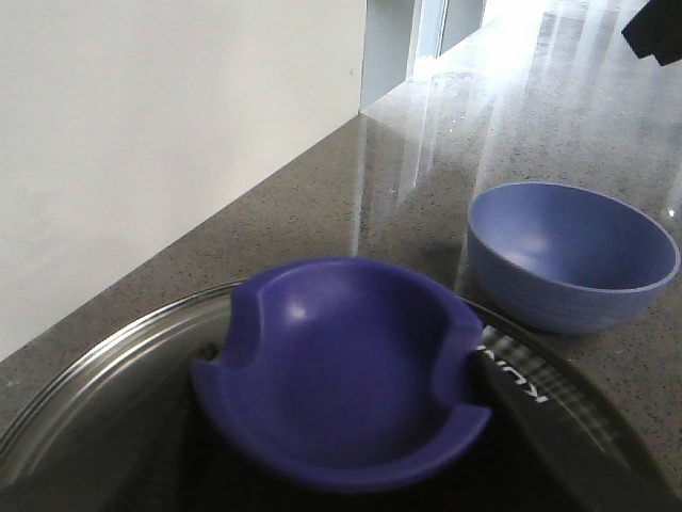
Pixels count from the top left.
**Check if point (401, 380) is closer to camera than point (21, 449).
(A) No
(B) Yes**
A

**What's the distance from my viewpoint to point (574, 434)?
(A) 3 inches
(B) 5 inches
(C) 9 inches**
A

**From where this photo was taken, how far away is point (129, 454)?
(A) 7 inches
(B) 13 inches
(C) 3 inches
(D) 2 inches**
C

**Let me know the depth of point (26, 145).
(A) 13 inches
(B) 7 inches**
A

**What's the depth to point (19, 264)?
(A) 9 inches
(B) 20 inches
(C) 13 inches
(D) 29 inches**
C

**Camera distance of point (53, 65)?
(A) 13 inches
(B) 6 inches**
A

